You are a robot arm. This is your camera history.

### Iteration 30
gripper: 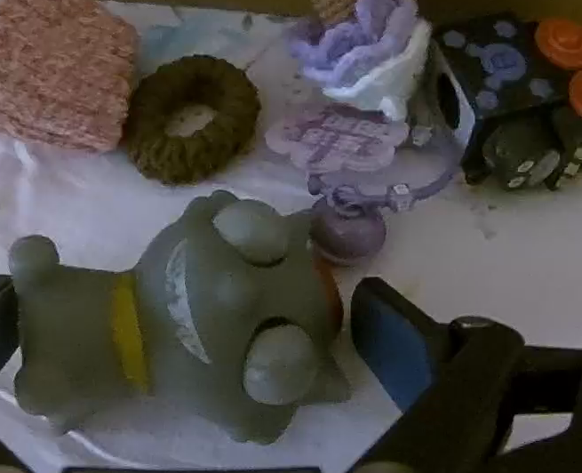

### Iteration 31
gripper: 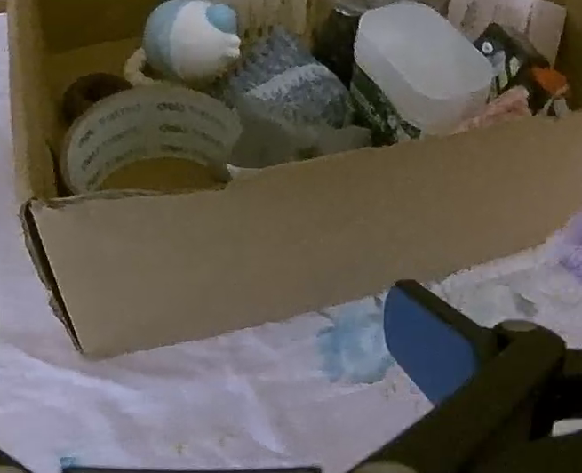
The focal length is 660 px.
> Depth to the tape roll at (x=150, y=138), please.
31.7 cm.
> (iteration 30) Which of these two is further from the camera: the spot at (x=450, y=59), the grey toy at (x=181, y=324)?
The spot at (x=450, y=59).
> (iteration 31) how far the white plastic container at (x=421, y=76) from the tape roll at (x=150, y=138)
13.5 cm.
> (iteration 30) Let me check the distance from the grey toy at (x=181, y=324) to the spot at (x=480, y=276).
8.9 cm.
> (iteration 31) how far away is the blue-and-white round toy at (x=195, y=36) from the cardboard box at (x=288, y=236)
13.9 cm.
